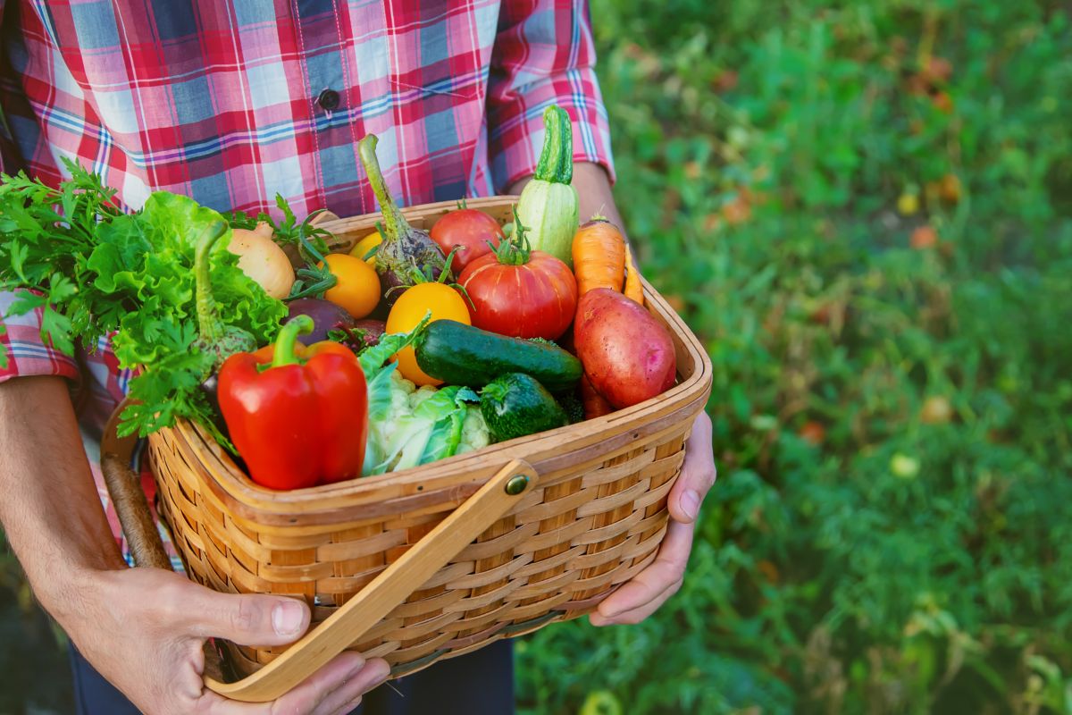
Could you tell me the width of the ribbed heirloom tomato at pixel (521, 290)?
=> Approx. 8.6 cm
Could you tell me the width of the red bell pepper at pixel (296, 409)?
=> Approx. 9.3 cm
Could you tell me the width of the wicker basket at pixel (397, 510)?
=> Approx. 33.5 cm
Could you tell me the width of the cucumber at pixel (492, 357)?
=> Approx. 3.6 cm
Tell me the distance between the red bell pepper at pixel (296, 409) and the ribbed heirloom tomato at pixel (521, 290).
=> Approx. 22.1 cm
